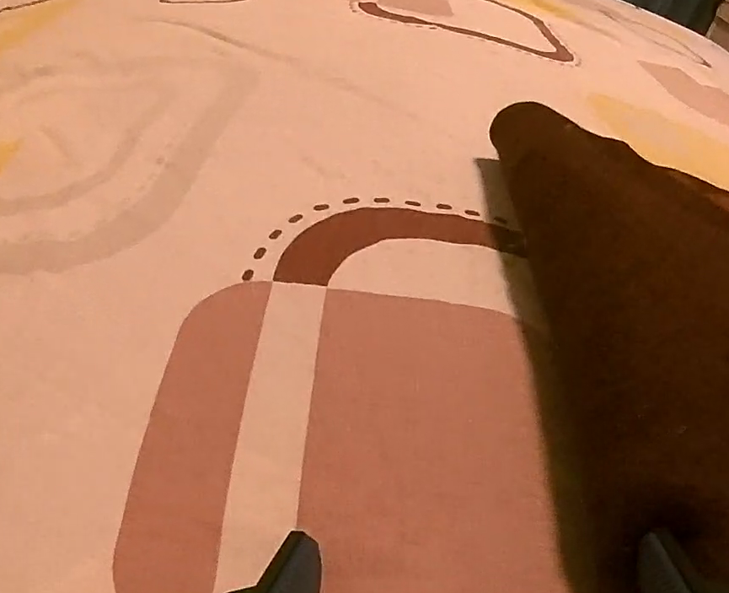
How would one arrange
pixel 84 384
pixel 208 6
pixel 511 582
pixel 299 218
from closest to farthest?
pixel 511 582
pixel 84 384
pixel 299 218
pixel 208 6

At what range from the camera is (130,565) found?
100mm

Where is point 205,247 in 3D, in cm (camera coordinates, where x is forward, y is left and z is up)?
(18.2, 5.8, 1.9)

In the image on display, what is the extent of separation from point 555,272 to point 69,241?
0.19 m

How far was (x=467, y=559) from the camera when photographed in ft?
0.36

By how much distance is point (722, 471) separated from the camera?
105 millimetres

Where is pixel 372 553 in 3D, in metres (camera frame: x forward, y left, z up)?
(0.109, 0.000, -0.059)

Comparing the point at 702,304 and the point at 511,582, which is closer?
the point at 511,582

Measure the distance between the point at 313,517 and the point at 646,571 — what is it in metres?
0.08

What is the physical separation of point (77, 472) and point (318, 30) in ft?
1.28

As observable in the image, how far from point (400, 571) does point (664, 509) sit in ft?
0.22

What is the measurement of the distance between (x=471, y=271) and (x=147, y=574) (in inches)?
5.69

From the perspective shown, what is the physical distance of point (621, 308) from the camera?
0.15 meters

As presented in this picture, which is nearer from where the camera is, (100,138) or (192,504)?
(192,504)

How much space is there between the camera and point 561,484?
126 mm

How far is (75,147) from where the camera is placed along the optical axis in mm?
236

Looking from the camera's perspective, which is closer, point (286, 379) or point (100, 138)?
point (286, 379)

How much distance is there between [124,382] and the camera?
13.7cm

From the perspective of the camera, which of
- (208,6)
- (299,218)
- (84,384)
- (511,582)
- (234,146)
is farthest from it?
(208,6)

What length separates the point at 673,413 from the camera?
120 millimetres

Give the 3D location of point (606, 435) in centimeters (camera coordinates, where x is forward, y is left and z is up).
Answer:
(12.4, -6.5, -3.6)

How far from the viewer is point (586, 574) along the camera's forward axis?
0.11m

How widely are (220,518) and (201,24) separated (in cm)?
42.6
